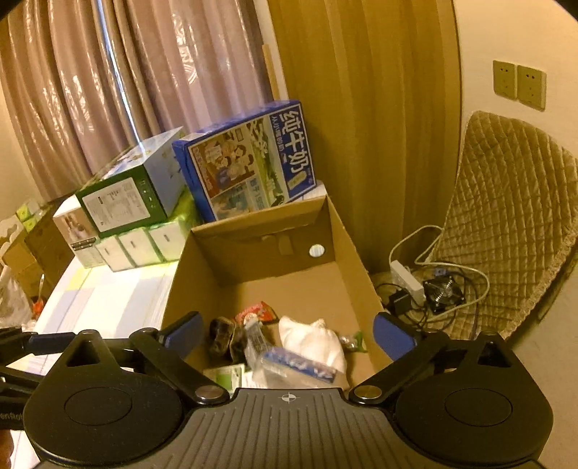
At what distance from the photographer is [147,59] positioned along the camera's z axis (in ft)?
3.407

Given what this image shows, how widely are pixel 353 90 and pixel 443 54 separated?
0.305 m

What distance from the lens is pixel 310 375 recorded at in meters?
0.253

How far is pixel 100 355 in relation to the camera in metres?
0.061

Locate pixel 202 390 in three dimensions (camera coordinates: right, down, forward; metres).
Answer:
(-0.021, 0.034, 0.058)

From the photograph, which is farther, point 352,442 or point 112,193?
point 112,193

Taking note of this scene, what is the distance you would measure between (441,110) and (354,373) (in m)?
0.727

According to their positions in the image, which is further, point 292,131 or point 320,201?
point 292,131

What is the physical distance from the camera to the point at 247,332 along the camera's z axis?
1.157ft

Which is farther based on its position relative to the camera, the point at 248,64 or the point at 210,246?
the point at 248,64

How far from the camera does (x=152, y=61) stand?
105.3cm

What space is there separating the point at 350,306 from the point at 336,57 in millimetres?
558

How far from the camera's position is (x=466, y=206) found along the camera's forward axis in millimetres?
626

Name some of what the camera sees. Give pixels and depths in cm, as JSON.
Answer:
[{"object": "green-and-white carton", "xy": [228, 375], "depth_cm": 29.9}, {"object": "open cardboard box", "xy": [352, 253], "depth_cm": 30.3}, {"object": "red snack packet", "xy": [258, 312], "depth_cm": 39.2}, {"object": "blue-labelled plastic case", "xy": [300, 366], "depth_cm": 26.0}]

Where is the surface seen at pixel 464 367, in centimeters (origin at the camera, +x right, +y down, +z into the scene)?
(5.0, 3.3, 5.9)

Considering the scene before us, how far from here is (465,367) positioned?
5.9 centimetres

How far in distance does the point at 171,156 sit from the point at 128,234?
19.8 cm

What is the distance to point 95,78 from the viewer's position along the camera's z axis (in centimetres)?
101.2
